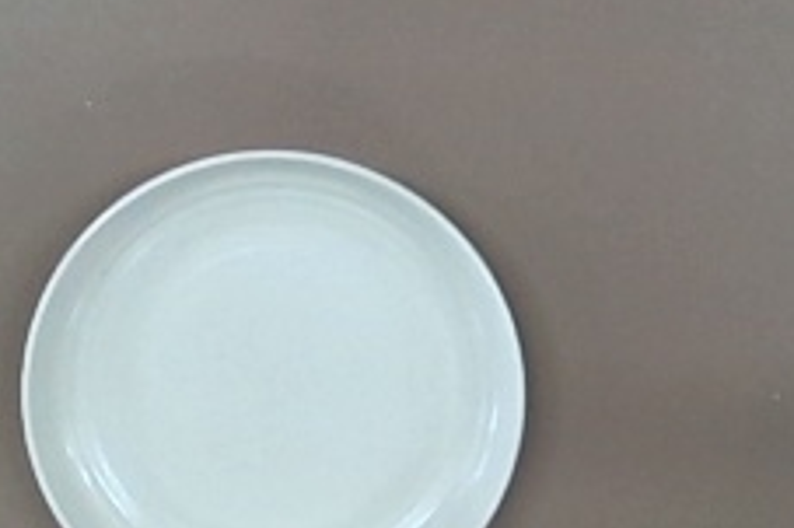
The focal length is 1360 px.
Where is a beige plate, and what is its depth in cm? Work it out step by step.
Location: (274, 396)
Edges: (22, 396), (526, 396)
Apparent span = 526 - 22 = 504 px
True span ≈ 20.0 cm
Depth = focal length · true span / apparent span = 1360 · 20.0 / 504 = 54.0 cm
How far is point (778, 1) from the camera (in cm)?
54.4
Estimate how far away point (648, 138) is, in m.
0.551
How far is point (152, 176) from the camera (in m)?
0.550
